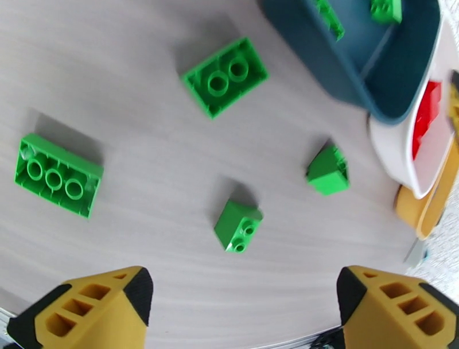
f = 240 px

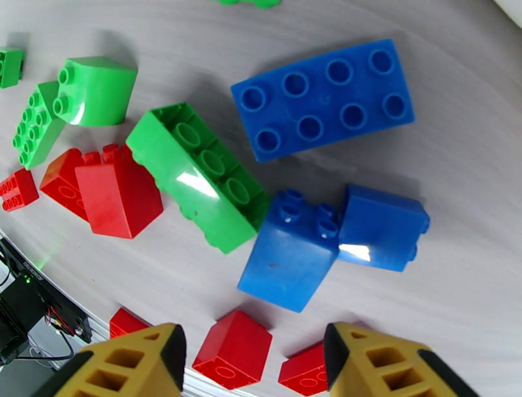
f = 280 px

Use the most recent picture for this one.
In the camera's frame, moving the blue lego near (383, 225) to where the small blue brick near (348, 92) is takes 0.021 meters to the left, 0.047 meters up and 0.020 meters back.
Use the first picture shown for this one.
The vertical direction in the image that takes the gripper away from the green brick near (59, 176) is down.
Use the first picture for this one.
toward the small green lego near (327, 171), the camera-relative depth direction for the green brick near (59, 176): farther
